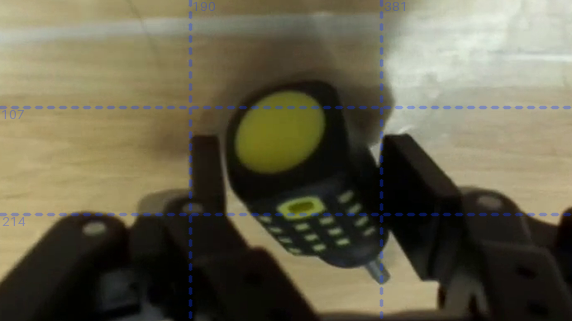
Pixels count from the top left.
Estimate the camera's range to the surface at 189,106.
~14.8 cm
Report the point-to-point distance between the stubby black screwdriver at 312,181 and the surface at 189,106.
~3.7 cm
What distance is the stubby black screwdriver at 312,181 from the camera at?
~13.4 cm
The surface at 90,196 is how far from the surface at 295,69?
~6.5 cm
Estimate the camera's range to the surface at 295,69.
~14.8 cm
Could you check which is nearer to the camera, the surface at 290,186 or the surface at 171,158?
the surface at 290,186
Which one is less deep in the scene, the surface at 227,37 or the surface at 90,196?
the surface at 227,37
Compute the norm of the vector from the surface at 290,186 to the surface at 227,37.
~3.7 cm
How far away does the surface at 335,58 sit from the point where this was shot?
~14.8 cm
